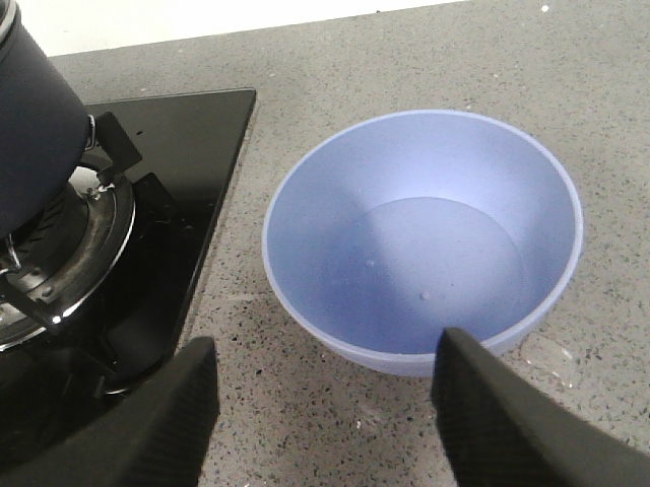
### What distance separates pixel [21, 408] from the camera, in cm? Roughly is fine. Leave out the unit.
30

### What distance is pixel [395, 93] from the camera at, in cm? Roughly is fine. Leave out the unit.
41

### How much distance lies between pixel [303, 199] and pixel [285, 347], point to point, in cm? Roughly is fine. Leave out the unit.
9

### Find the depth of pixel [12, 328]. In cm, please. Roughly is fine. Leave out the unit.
32

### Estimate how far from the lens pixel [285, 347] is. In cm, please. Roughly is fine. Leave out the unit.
29

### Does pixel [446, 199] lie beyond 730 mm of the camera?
No.

